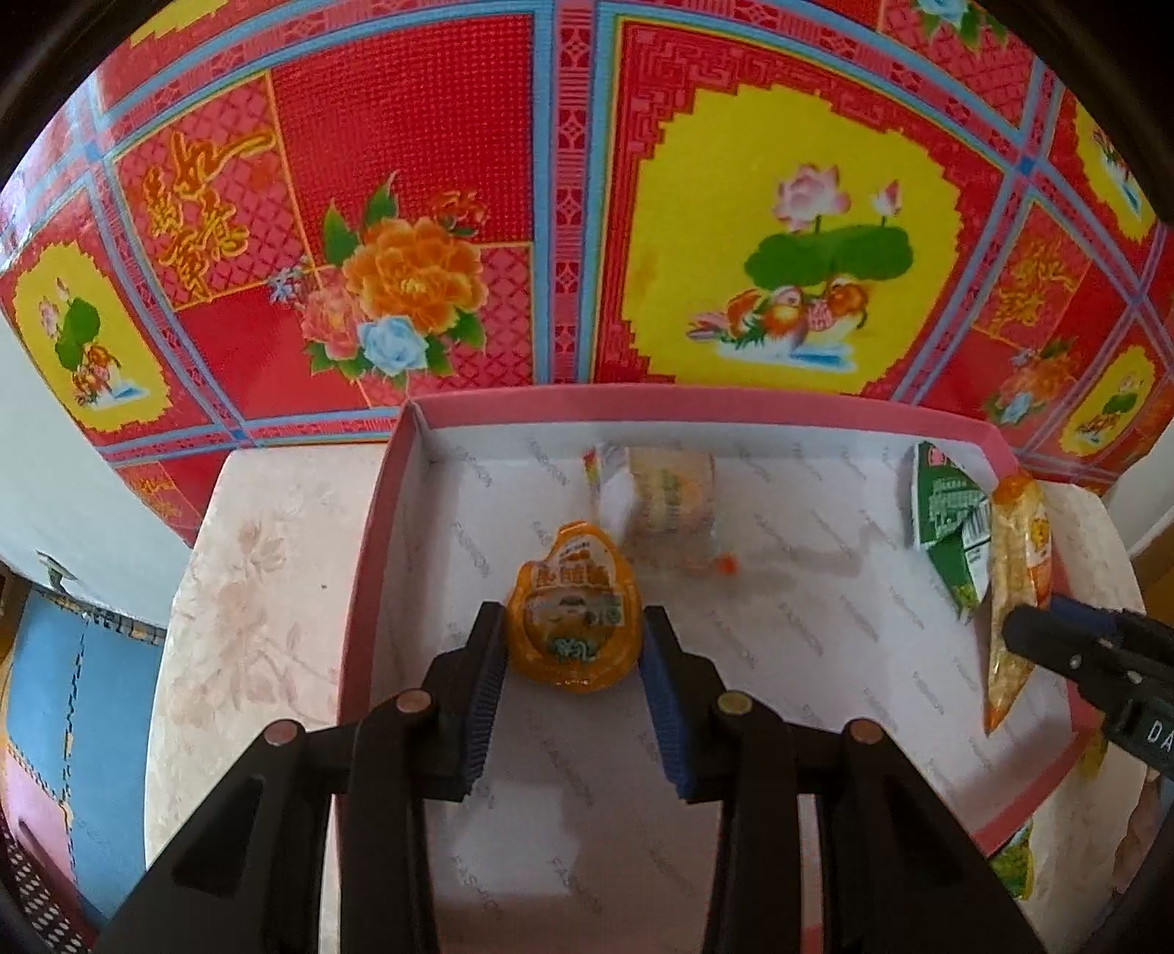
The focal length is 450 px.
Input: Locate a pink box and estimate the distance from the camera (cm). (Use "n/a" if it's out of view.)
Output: (367, 558), 10.9 cm
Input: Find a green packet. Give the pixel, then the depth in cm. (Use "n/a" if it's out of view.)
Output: (946, 514), 13.0 cm
